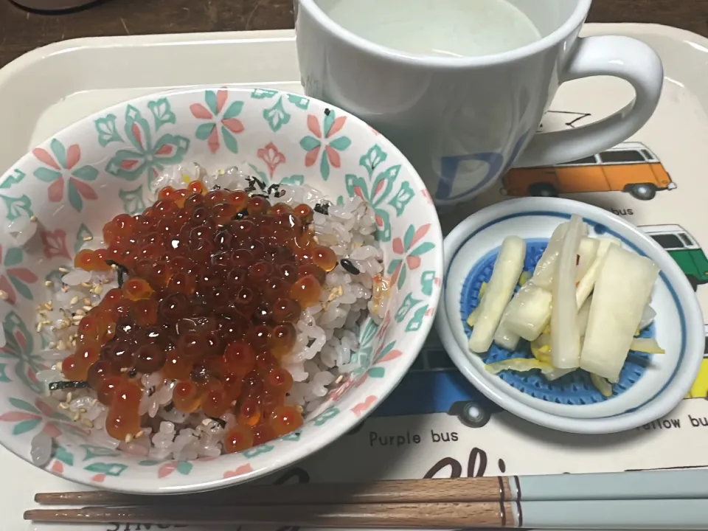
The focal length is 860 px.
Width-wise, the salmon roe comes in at 7.7 cm.
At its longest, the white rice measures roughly 12.0 cm.
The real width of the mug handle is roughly 3.0 cm.
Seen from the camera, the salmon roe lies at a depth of 25.2 cm.
